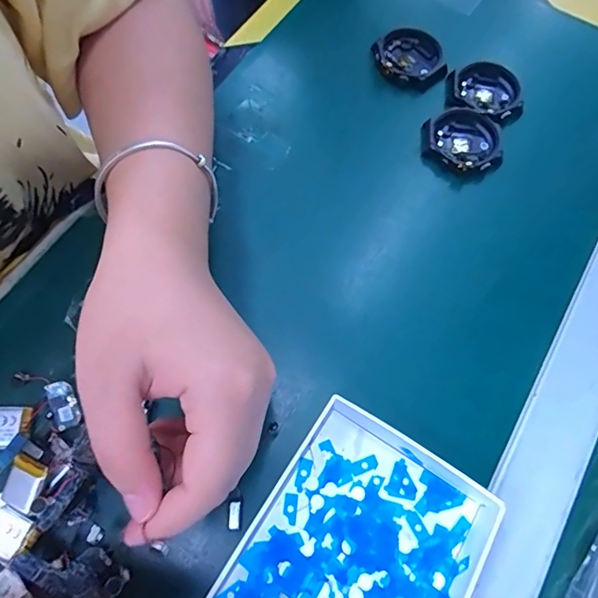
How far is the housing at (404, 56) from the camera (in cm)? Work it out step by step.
Endpoints: (374, 63), (445, 63)
Actual size ~ 5.4 cm
Size in the image = 445 - 374 = 71 px
Focal length ~ 470 px
Depth = focal length * actual size / size in the image = 470 * 5.4 / 71 = 35.7 cm
